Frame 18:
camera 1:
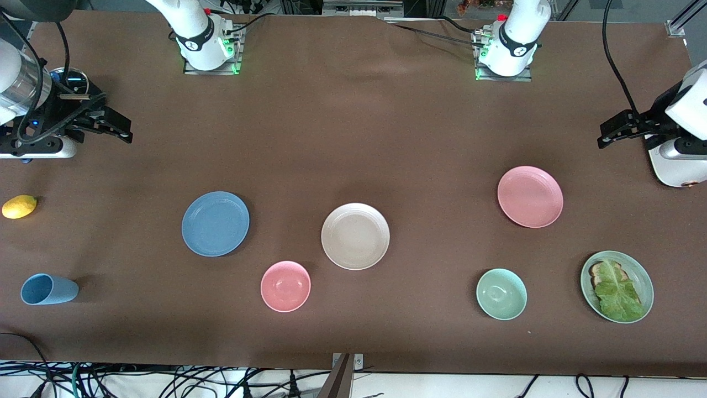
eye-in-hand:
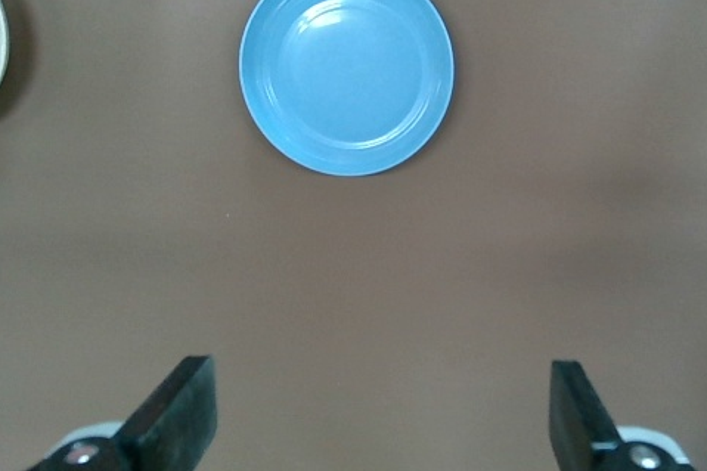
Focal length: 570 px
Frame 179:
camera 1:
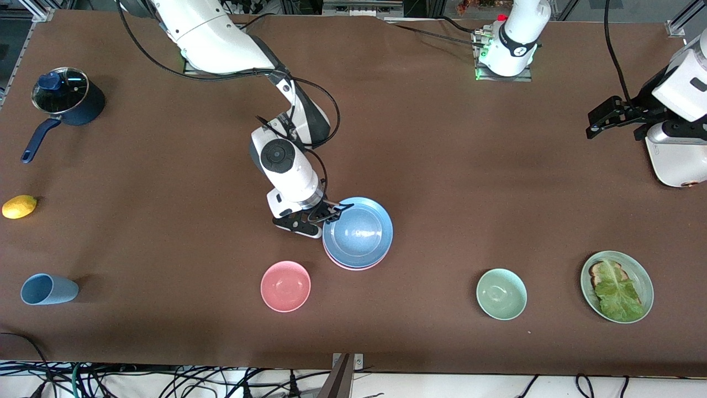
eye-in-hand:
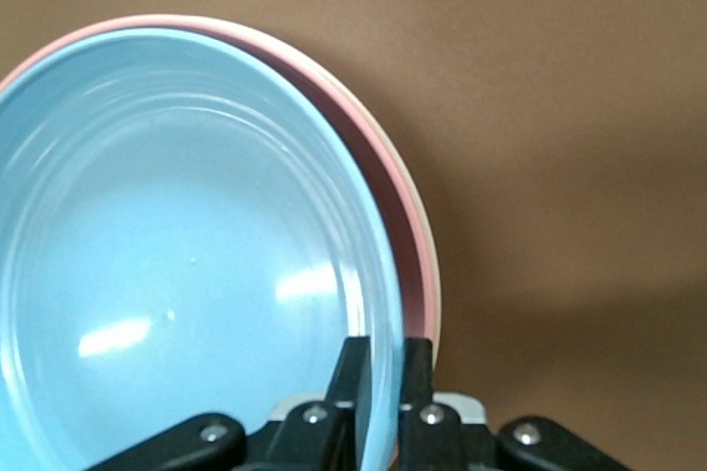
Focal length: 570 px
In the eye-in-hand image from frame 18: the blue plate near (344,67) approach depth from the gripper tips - 40.2 centimetres.
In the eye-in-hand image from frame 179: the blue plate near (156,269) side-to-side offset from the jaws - Left 7.0 centimetres.
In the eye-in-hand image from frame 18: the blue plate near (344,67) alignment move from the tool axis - Left 6.3 centimetres, then up 10.9 centimetres.
